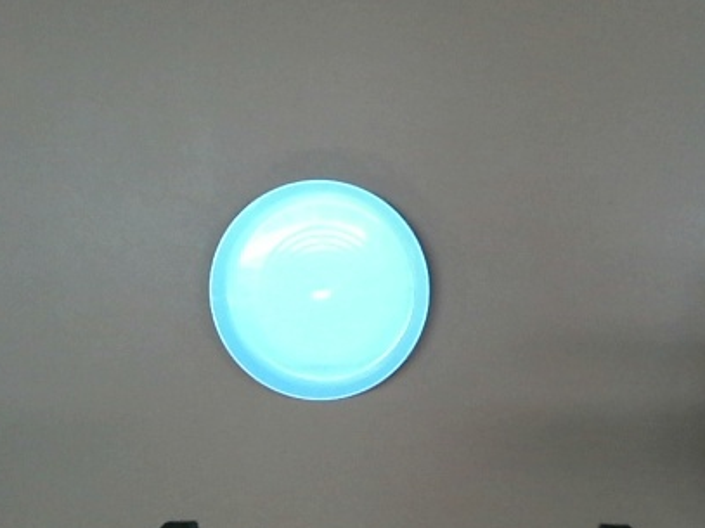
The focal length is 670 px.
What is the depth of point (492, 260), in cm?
58.1
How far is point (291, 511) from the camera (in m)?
0.59
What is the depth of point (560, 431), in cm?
58.7
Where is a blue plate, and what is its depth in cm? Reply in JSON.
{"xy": [321, 283], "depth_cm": 57.6}
